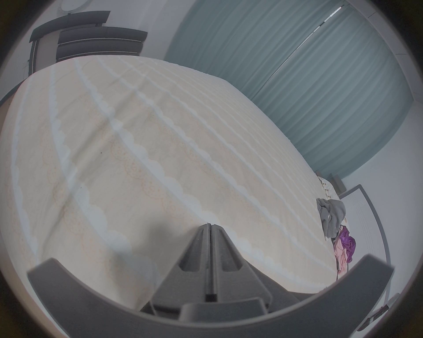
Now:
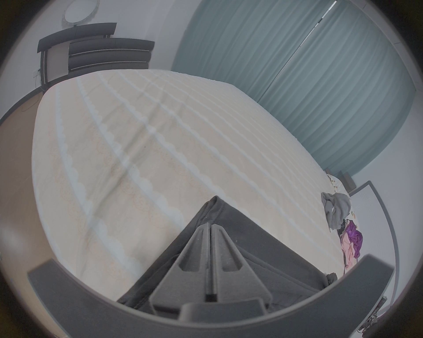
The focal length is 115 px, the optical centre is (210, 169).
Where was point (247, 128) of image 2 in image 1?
[244, 127]
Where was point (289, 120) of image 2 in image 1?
[282, 120]
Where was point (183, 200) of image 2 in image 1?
[157, 242]
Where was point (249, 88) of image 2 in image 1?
[243, 86]
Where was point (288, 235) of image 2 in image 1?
[292, 258]
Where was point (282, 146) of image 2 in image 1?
[279, 149]
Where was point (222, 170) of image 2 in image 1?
[215, 185]
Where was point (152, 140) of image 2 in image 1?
[114, 141]
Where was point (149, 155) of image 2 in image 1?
[106, 166]
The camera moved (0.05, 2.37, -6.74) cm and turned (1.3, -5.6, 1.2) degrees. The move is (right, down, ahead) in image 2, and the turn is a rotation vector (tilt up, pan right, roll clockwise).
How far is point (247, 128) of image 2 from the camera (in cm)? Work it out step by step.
In image 1: (244, 127)
Lens distortion: small
Without the rotation = (244, 127) rotated by (-1.3, 5.6, -1.2) degrees = (255, 128)
Shift in x = 255 − 247 = 8 px, too small to triangulate
Estimated depth ≈ 41.2 cm
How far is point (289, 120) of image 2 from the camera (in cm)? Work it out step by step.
In image 1: (282, 120)
Lens distortion: too large to triangulate
Estimated depth ≈ 117.5 cm
